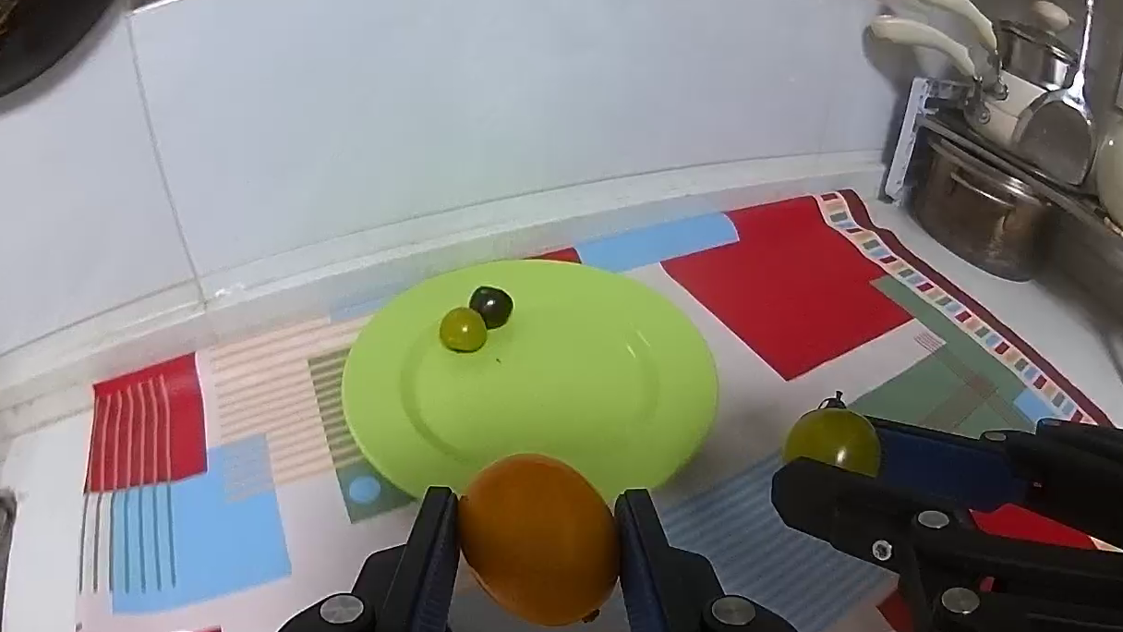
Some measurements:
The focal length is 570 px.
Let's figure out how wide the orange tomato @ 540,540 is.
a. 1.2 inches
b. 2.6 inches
a

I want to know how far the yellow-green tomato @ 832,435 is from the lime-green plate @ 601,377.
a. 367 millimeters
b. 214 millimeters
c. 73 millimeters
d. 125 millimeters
b

